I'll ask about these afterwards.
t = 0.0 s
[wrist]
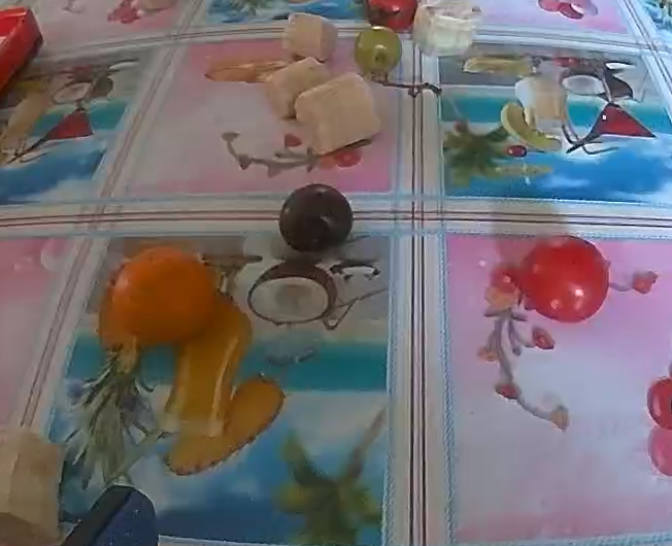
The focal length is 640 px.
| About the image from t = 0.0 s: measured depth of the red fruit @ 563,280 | 21.9 cm |
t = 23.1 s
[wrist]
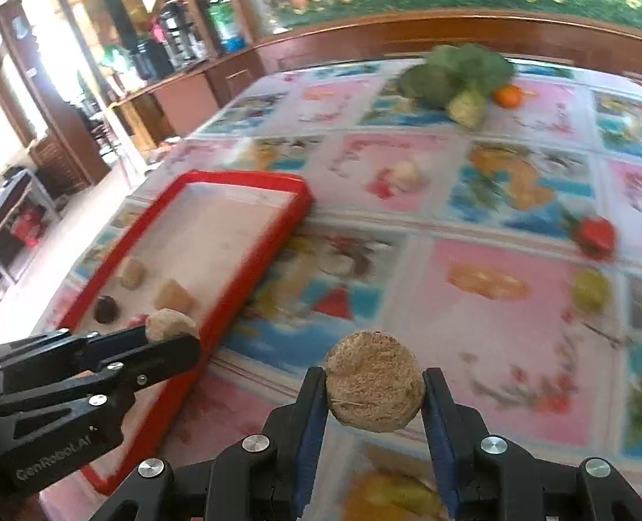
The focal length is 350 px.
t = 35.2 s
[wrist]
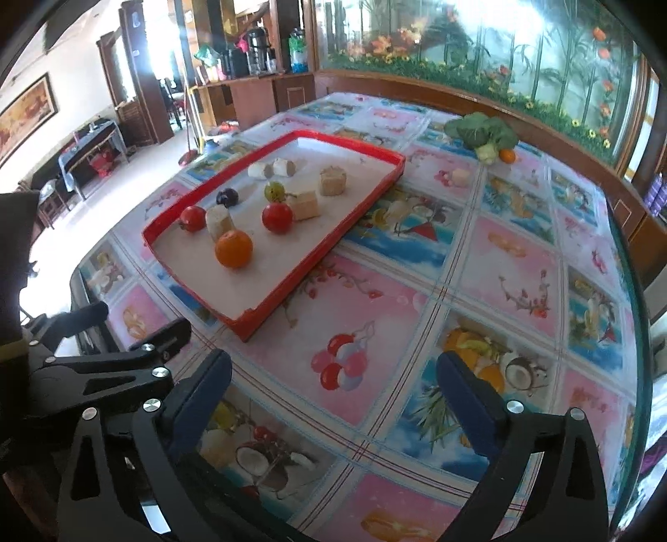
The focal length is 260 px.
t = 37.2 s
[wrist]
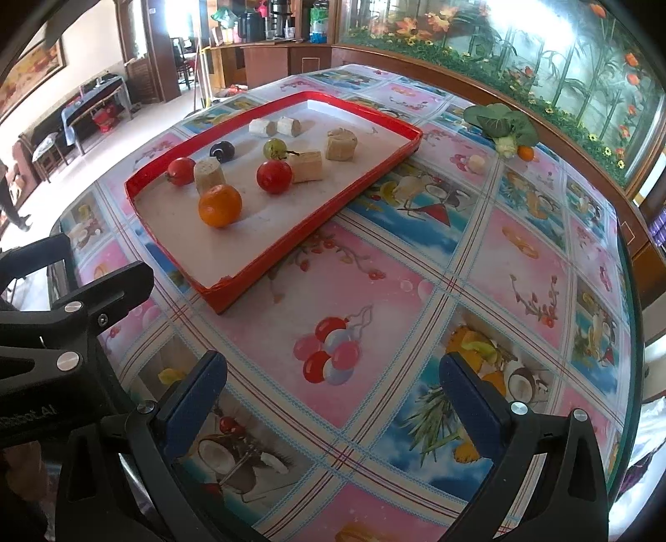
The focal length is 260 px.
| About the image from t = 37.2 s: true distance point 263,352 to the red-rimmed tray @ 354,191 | 13.8 cm |
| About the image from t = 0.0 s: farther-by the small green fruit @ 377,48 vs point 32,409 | 9.1 cm |
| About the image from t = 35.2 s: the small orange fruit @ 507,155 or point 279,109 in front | the small orange fruit @ 507,155 |
